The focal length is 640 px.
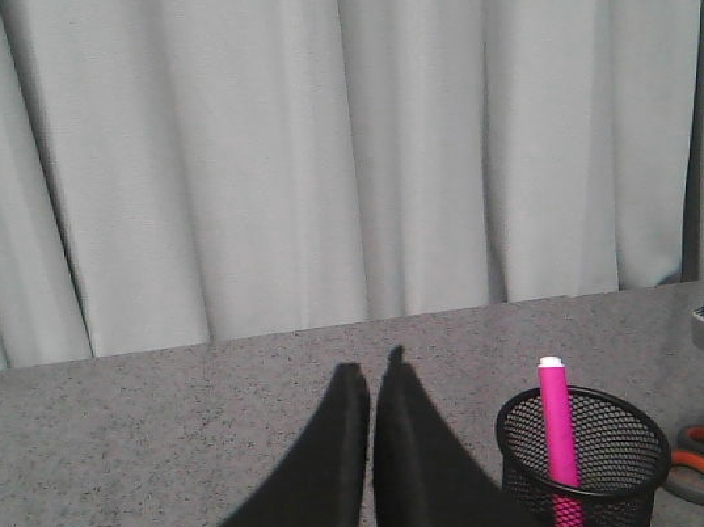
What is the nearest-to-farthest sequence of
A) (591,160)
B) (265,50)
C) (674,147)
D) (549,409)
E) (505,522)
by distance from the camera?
1. (505,522)
2. (549,409)
3. (265,50)
4. (591,160)
5. (674,147)

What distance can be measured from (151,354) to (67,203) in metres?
0.159

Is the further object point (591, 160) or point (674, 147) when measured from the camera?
point (674, 147)

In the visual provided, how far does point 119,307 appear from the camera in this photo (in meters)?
0.604

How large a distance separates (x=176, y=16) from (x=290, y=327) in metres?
0.311

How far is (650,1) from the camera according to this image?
63.4 centimetres

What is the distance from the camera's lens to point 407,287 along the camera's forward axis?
2.216 ft

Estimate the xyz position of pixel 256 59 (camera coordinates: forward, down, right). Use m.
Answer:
(0.563, -0.179, -0.084)

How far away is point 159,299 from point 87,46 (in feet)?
0.751

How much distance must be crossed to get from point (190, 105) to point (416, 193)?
0.223 metres

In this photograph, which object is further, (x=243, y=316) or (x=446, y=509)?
(x=243, y=316)

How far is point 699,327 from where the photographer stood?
0.366 meters

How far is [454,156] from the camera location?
0.618 meters

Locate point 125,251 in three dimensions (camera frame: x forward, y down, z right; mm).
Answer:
(584, -12, -201)

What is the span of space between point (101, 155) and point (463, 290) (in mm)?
373

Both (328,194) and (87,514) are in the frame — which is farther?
(328,194)

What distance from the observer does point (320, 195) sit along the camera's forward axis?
59.4 cm

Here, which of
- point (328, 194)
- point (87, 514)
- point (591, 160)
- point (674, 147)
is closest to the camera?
point (87, 514)

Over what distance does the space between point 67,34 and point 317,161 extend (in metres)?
0.221

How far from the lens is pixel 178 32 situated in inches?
21.84

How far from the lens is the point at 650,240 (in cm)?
74.6

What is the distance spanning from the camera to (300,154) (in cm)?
57.0

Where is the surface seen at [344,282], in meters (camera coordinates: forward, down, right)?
(0.645, 0.019, -0.008)
